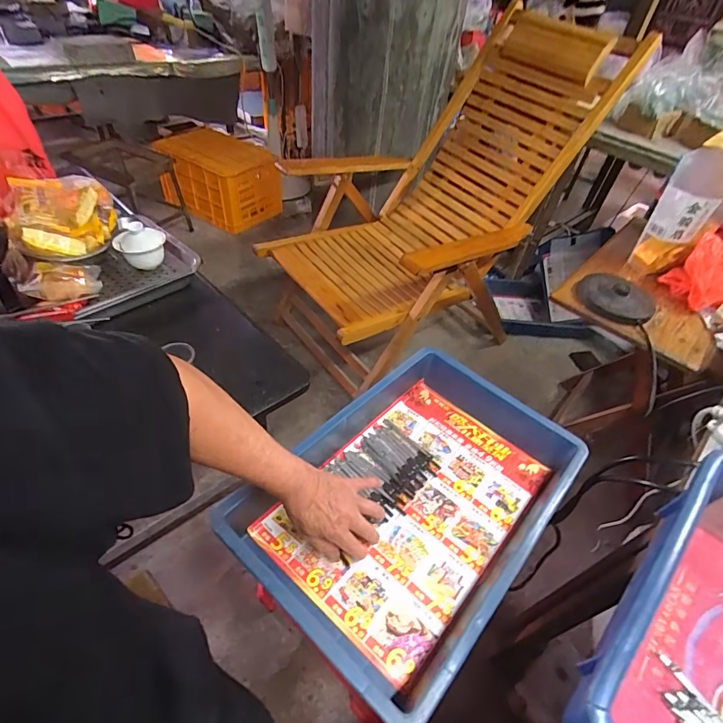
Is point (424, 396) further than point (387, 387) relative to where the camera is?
Yes

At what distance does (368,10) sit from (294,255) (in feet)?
1.976

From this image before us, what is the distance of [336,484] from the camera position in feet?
1.523

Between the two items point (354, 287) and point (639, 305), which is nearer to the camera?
point (639, 305)

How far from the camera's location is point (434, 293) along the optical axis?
1.072 metres

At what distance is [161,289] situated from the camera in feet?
2.410

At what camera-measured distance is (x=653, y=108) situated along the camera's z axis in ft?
3.950

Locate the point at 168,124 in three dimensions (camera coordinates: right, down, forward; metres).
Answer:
(-0.942, -1.139, 2.126)

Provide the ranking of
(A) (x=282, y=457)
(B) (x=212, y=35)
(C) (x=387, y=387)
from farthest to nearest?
(B) (x=212, y=35) → (C) (x=387, y=387) → (A) (x=282, y=457)

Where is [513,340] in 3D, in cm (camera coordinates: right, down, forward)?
(56.0, -6.5, 151.4)

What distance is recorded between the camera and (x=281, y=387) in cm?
62.5

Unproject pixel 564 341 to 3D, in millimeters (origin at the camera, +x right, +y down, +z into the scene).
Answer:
(762, -64, 1535)

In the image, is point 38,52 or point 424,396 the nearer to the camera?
point 424,396

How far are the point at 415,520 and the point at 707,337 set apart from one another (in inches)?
26.27

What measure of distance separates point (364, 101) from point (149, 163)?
838 mm

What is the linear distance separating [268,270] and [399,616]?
4.816ft

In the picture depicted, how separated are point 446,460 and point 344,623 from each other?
10.48 inches

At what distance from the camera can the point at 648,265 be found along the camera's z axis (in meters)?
0.889

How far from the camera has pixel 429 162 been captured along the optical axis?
1357 millimetres

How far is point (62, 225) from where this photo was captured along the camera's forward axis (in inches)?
26.85

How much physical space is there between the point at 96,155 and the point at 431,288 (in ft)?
4.801

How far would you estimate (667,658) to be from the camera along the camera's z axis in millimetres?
293

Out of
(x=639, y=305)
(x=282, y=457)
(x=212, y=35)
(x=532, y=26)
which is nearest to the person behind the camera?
(x=282, y=457)
